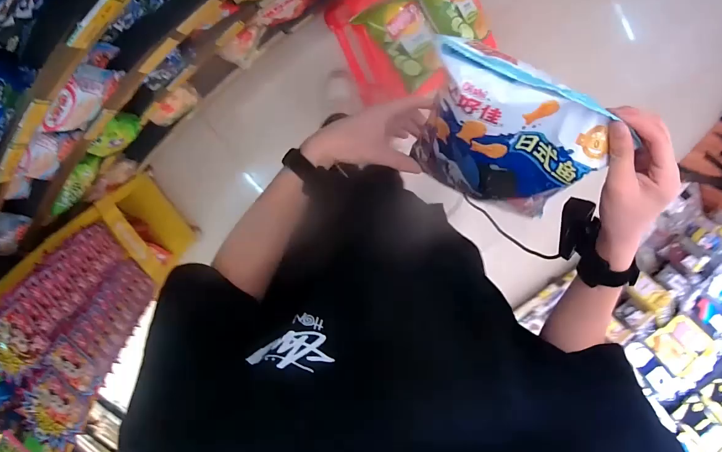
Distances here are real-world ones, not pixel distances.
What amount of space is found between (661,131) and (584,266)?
16.0 centimetres

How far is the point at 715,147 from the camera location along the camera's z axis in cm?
114.4

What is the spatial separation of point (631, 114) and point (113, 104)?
778 millimetres

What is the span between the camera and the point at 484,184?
1.100 feet

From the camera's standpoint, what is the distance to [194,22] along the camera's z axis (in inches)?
22.20

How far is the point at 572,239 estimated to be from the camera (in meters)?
0.351

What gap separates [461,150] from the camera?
0.317 metres

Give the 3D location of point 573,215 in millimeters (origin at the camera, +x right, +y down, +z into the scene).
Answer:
(213, -7, 342)

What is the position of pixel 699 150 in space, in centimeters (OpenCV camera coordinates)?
(153.1, -30.3, 119.5)

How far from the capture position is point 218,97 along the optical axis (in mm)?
1136

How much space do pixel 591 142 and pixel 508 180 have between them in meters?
0.089

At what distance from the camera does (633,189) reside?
0.790 feet

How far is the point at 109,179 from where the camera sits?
1.005m

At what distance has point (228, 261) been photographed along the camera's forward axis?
382mm

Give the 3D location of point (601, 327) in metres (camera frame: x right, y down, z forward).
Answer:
(0.251, 0.117, 0.339)

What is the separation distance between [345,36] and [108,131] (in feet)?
2.276
